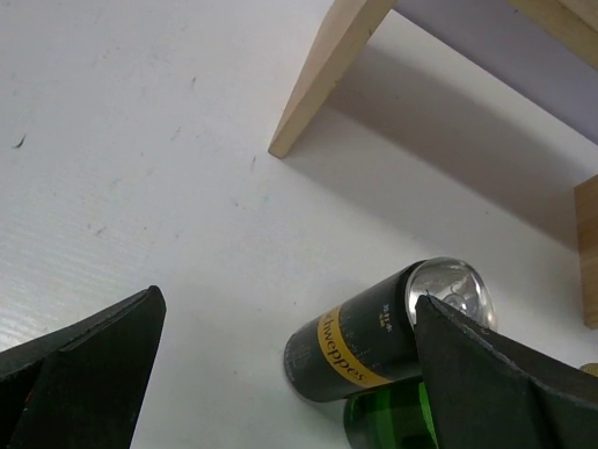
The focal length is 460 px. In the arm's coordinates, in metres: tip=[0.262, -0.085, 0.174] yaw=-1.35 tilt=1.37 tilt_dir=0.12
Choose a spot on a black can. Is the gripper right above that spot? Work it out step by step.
Black can: pixel (357, 348)
Where the gripper would land: (176, 384)
Error right in the image ≈ 0.070 m
Error up in the image ≈ 0.009 m
Image right, in the arm's axes = (cos(yaw), sin(yaw)) = (cos(-1.35), sin(-1.35)) = (0.219, -0.976)
Image up, in the arm's axes = (-sin(yaw), cos(yaw)) = (0.976, 0.219)
Move = error right × image right + error up × image up = 0.070 × (0.219, -0.976) + 0.009 × (0.976, 0.219) = (0.024, -0.066) m
Goal = tip + move = (0.262, -0.085) + (0.024, -0.066) = (0.286, -0.151) m
Distance to move = √(0.024² + (-0.066)²) = 0.070 m
Lined up (within 0.02 m)? 0.070 ≥ 0.02, so no
